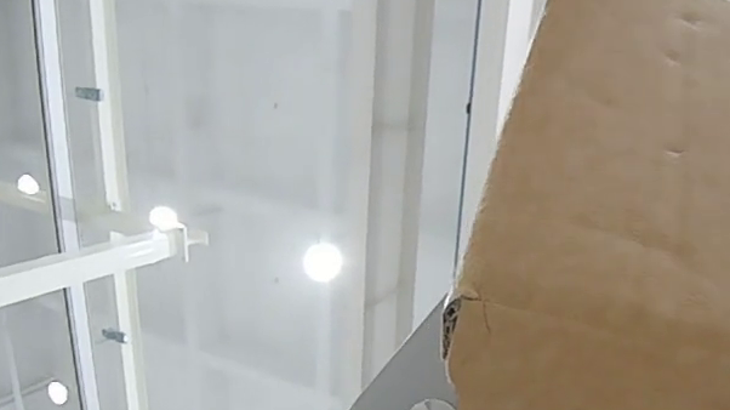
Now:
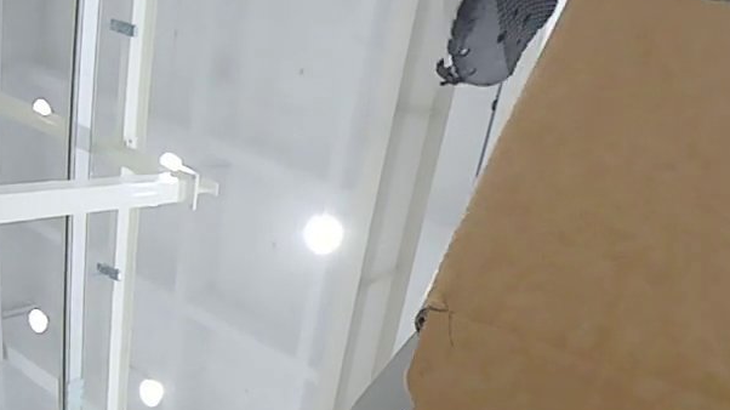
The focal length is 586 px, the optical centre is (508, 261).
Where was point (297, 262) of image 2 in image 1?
[302, 294]
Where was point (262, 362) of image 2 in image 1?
[282, 400]
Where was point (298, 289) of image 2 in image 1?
[308, 320]
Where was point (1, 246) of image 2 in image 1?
[10, 327]
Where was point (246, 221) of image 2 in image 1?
[244, 264]
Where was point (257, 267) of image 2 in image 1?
[262, 308]
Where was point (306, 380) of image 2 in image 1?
out of view
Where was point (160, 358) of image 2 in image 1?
out of view
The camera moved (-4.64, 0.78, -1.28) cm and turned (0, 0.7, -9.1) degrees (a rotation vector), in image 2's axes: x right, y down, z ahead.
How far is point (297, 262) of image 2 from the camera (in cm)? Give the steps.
Same point in image 1: (302, 294)
Lens distortion: small
Corrected for the turn = (302, 294) rotated by (0, -0.7, 9.1) degrees = (291, 260)
Shift in x = 291 - 297 = -6 px, too small to triangulate
Estimated depth ≈ 388.9 cm
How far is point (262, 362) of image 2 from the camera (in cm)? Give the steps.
Same point in image 1: (282, 400)
Lens distortion: small
Corrected for the turn = (282, 400) rotated by (0, -0.7, 9.1) degrees = (254, 362)
Shift in x = 254 - 262 = -8 px, too small to triangulate
Estimated depth ≈ 418.6 cm
